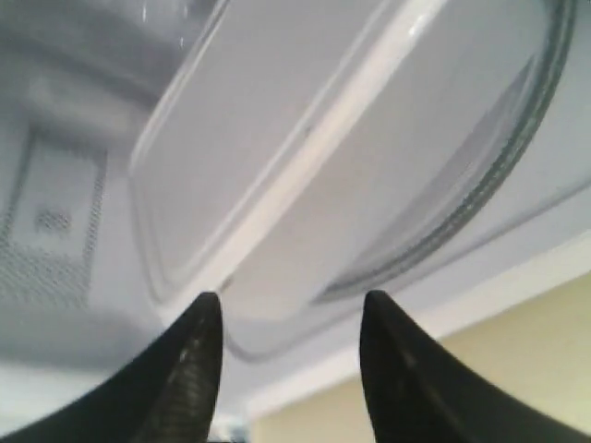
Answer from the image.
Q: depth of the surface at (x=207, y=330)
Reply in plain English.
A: Looks like 9.6 cm.
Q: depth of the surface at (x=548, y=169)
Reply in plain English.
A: Looks like 15.9 cm.
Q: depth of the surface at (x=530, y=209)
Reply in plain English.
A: Looks like 16.1 cm.
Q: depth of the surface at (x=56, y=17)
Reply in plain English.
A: Looks like 33.3 cm.
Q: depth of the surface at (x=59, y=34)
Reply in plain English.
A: Looks like 33.5 cm.
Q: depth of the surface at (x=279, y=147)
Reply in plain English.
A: Looks like 15.8 cm.
